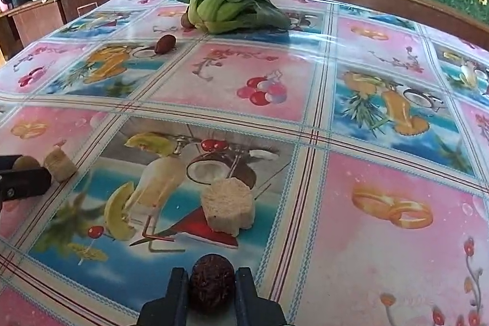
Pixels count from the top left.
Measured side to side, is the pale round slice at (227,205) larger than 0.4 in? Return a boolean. true
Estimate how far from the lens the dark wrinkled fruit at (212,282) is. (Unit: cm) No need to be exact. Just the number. 12
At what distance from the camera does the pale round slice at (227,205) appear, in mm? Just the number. 136
